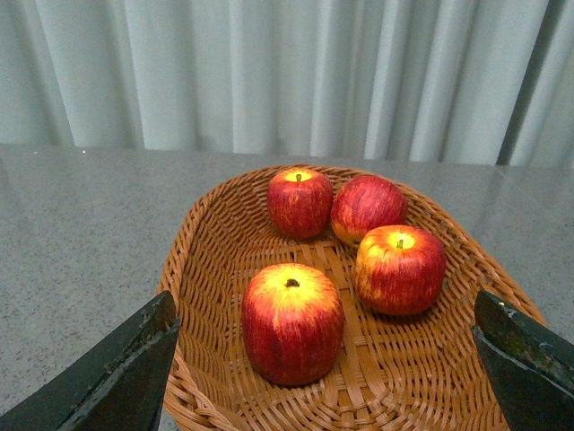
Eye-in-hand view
### Can you see whether the surface at (151, 277) or the surface at (395, 28) is farther from the camera?
the surface at (395, 28)

### Depth-wise, the surface at (213, 17) or the surface at (239, 324): which comes first?
the surface at (239, 324)

### How far is the surface at (162, 89) from me, looking through this camera?
61.1 cm

### Please tell me the depth of the surface at (44, 71) as seen from the camera.
64.3 cm

### From the viewpoint of this shot, is the surface at (272, 115) under 39 cm away? True or false?
false

### Tell me how far it is between the surface at (44, 71) and the surface at (272, 115).
42.1 cm

